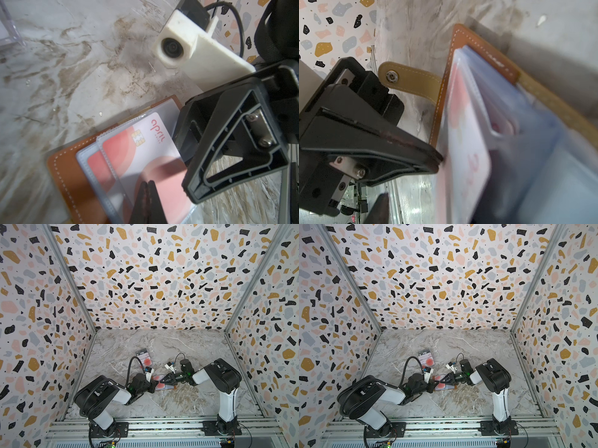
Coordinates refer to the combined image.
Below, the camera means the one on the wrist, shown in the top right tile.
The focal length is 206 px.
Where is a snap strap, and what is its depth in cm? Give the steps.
Position in the image: (408, 80)
Opposite edges: (405, 92), (414, 68)
Size in pixels = sqrt((414 - 405)^2 + (92 - 68)^2) = 26 px
Real size ≈ 1.9 cm
Depth = focal length * real size / size in pixels = 206 * 1.9 / 26 = 15.1 cm
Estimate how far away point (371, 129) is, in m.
0.12
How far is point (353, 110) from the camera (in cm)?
12.4
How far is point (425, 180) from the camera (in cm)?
18.4
